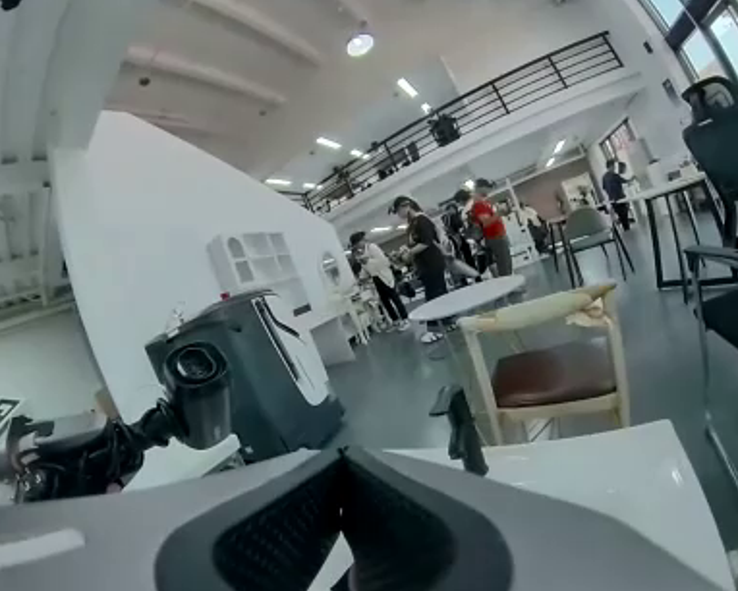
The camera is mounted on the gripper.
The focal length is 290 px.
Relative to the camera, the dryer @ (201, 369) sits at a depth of 254 millimeters.
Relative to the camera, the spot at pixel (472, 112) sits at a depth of 5073 millimeters.
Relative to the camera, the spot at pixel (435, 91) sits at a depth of 5841 millimeters.
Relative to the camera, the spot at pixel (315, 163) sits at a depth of 7476 millimeters.
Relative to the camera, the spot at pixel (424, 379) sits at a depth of 2256 millimeters.
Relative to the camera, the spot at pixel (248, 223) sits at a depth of 3419 millimeters.
